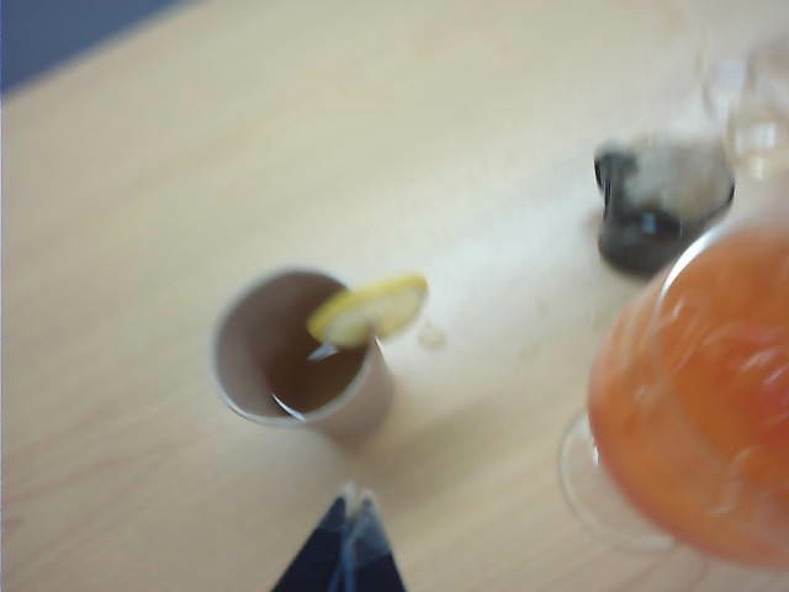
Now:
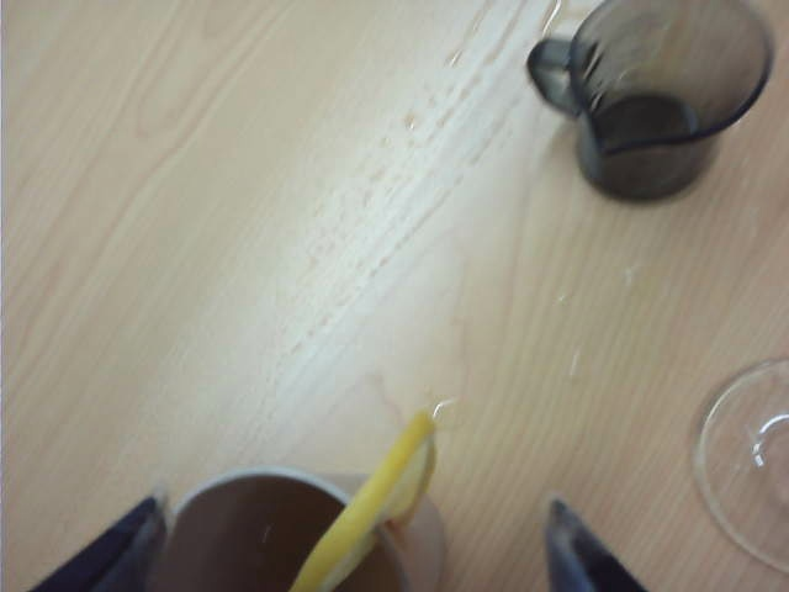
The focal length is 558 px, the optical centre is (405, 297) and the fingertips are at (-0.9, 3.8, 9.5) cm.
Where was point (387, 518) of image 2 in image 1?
[377, 321]
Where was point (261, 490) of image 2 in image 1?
[315, 295]
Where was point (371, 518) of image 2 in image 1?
[369, 303]
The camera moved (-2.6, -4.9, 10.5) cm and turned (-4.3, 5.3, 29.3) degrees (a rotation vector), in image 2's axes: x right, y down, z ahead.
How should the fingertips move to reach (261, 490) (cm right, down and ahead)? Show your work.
Match in image 1: (315, 295)
Lens distortion: small
Without the rotation = (315, 295) rotated by (4.3, -5.3, -29.3) degrees = (264, 313)
Disparity in y = 313 - 490 = -177 px
Pixels from centre = 313 - 297 = 16 px
Depth = (focal length * move down - pixels from centre * move ahead) / disparity = (558 * (-4.9) - 16 * 10.5) / (-177) = (-2734.2 - 168) / (-177) = -2902.2 / (-177) = 16.4 cm
Right of the camera = (x - centre x) * depth / focal length = (261 - 405) * 16.4 / 558 = -4.2 cm
Down from the camera = (y - centre y) * depth / focal length = (490 - 297) * 16.4 / 558 = 5.7 cm
From the fingertips = (right, down, depth) - fingertips = (-4.2, 5.7, 16.4) - (-0.9, 3.8, 9.5) = (-3.3, 1.9, 6.9) cm
Between the fingers? no
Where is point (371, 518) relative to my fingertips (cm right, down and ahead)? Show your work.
Match in image 1: (369, 303)
Lens distortion: small
Without the rotation = (369, 303) rotated by (4.3, -5.3, -29.3) degrees = (316, 293)
Disparity in y = 293 - 518 = -225 px
Pixels from centre = 293 - 297 = -4 px
Depth = (focal length * move down - pixels from centre * move ahead) / disparity = (558 * (-4.9) - (-4) * 10.5) / (-225) = (-2734.2 - (-42)) / (-225) = -2692.2 / (-225) = 12.0 cm
Right of the camera = (x - centre x) * depth / focal length = (371 - 405) * 12.0 / 558 = -0.7 cm
Down from the camera = (y - centre y) * depth / focal length = (518 - 297) * 12.0 / 558 = 4.8 cm
From the fingertips = (right, down, depth) - fingertips = (-0.7, 4.8, 12.0) - (-0.9, 3.8, 9.5) = (0.2, 1.0, 2.5) cm
Between the fingers? no
